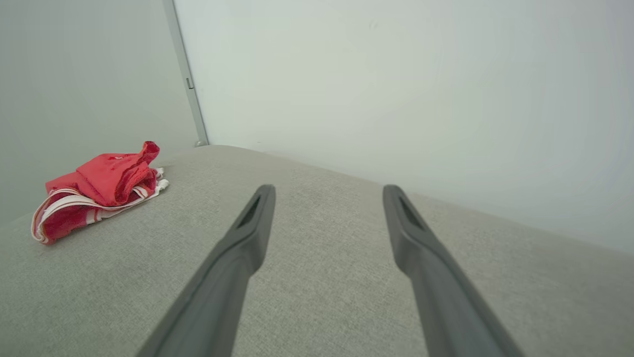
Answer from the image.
[request] I want to know how far the spot at x=450, y=266 is from the garment near x=98, y=193. Use a full sentence.
[reply] The actual distance between the spot at x=450, y=266 and the garment near x=98, y=193 is close to 48.8 centimetres.
[request] nearer the camera? the spot at x=450, y=266 or the garment near x=98, y=193
Use a full sentence.
[reply] Depth-wise, of the spot at x=450, y=266 and the garment near x=98, y=193, the nearer is the spot at x=450, y=266.
[request] The spot at x=502, y=294 or the spot at x=536, y=178: which one is nearer the camera? Use a full sentence.
[reply] In this photo, of the spot at x=502, y=294 and the spot at x=536, y=178, the one closer to the camera is the spot at x=502, y=294.
[request] Depth of the spot at x=575, y=49 from the viewer? Use a full sentence.
[reply] In this image, the depth of the spot at x=575, y=49 is roughly 37.0 centimetres.
[request] Compared to the spot at x=543, y=282, how much farther from the lens is the spot at x=512, y=39? Use a full sentence.
[reply] Compared with the spot at x=543, y=282, the spot at x=512, y=39 is farther from the lens by 15.2 centimetres.
[request] Estimate the distance from the camera to the spot at x=533, y=290. Use a full sentence.
[reply] In this image, the depth of the spot at x=533, y=290 is roughly 24.8 centimetres.
[request] Taking depth into account, what's the distance between the spot at x=536, y=178 and the spot at x=502, y=294? Use a full sentence.
[reply] The 3D distance between the spot at x=536, y=178 and the spot at x=502, y=294 comes to 32.9 centimetres.
